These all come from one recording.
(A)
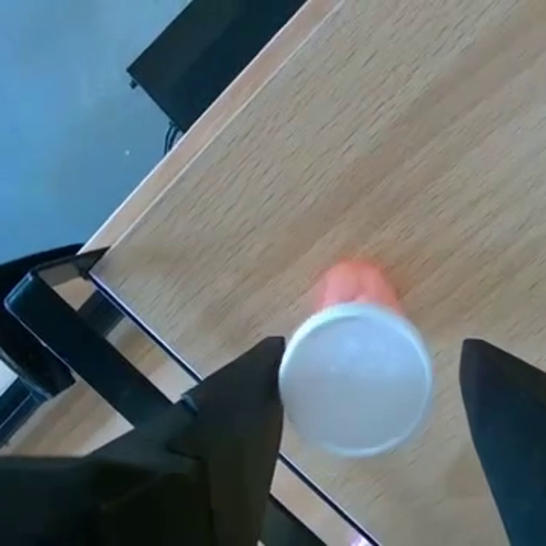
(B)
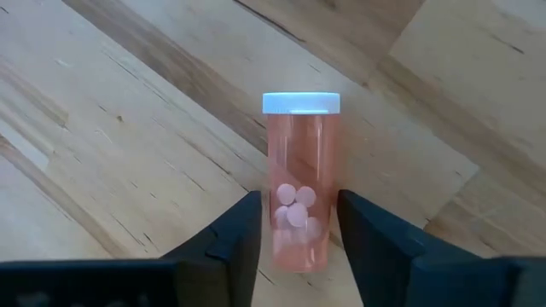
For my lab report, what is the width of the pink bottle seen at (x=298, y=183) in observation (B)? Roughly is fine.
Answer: It's about 1in across.
